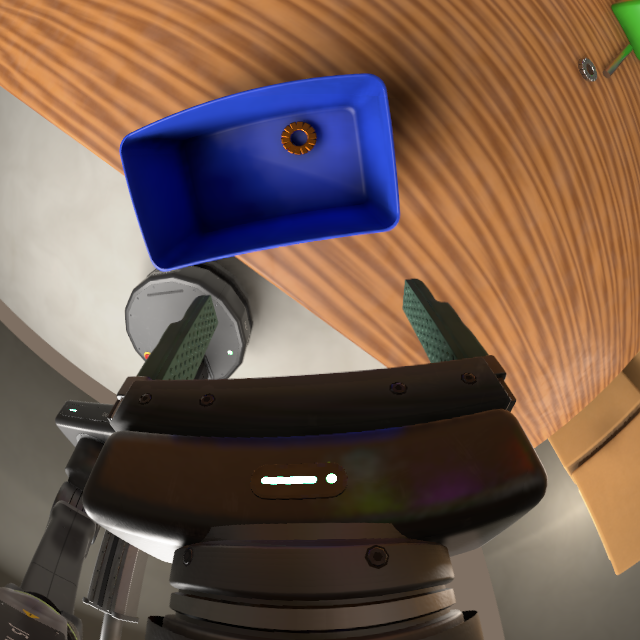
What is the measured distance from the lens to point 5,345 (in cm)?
121.6

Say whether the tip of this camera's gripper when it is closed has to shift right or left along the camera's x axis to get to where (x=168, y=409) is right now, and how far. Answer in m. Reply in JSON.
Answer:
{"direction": "left", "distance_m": 0.034}

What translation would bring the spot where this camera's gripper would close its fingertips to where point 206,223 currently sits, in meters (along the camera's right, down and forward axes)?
(-0.137, -0.112, 0.169)

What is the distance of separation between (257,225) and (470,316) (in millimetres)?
349

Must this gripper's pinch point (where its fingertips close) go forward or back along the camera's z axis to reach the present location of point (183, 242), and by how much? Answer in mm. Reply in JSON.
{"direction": "forward", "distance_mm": 122}

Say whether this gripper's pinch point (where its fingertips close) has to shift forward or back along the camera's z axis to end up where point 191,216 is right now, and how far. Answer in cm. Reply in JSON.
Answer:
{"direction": "forward", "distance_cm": 14.8}

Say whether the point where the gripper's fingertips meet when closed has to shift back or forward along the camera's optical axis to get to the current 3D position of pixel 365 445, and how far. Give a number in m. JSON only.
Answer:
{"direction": "back", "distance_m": 0.107}

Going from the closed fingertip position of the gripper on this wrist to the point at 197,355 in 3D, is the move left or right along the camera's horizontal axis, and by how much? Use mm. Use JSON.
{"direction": "left", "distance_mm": 54}

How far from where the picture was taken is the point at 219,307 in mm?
1010

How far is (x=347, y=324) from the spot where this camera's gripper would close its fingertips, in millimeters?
264

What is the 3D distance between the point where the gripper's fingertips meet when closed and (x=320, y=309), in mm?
245

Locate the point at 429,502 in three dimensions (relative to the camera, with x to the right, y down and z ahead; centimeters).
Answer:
(2.0, 3.4, 4.3)

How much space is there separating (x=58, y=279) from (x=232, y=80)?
5.424 feet

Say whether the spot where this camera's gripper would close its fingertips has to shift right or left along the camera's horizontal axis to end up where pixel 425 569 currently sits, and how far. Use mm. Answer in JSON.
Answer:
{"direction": "right", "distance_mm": 24}

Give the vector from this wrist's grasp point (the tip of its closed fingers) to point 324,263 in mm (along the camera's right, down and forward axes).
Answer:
(13, -63, 208)

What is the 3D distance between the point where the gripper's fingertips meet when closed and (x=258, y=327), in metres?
1.23

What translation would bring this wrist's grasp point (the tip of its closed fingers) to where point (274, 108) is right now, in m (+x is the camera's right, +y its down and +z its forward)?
(-0.038, -0.200, 0.068)

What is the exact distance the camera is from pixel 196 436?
0.06m

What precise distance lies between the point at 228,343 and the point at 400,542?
112.5 cm

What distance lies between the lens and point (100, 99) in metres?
0.22
